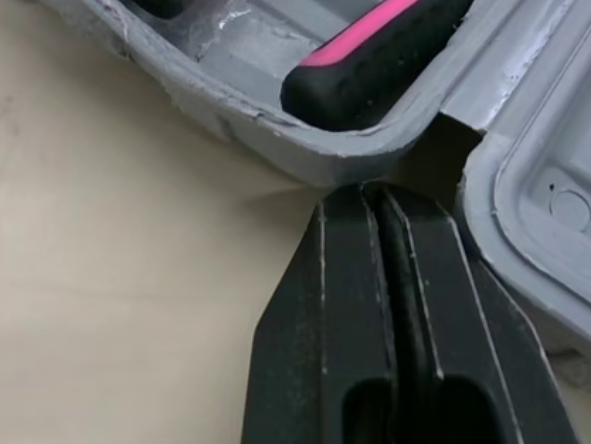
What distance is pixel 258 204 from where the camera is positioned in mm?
100

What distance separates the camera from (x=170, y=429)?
3.58 inches

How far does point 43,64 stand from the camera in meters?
0.111

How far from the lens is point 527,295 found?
0.071 metres

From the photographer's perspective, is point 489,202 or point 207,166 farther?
point 207,166

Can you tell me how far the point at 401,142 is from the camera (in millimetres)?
80

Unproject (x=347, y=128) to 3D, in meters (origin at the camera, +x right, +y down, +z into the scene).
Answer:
(0.009, -0.016, 0.091)

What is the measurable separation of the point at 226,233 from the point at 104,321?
2.5 cm

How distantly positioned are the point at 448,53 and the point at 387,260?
3.8 centimetres

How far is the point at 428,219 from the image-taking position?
0.072 m

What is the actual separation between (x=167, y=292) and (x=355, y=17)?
0.063 m

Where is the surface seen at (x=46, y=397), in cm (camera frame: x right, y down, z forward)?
(-4.1, 2.9, 9.4)

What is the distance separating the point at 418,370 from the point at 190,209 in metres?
0.057

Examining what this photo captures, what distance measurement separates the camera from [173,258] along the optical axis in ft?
0.326

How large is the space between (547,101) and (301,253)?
0.047 metres

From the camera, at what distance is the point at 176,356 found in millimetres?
95

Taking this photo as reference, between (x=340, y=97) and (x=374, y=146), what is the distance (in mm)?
14

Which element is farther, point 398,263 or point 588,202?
point 588,202

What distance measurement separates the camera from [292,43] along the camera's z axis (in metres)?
0.108

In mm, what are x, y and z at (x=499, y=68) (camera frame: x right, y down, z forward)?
(33, -24, 85)

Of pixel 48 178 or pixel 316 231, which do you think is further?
pixel 48 178
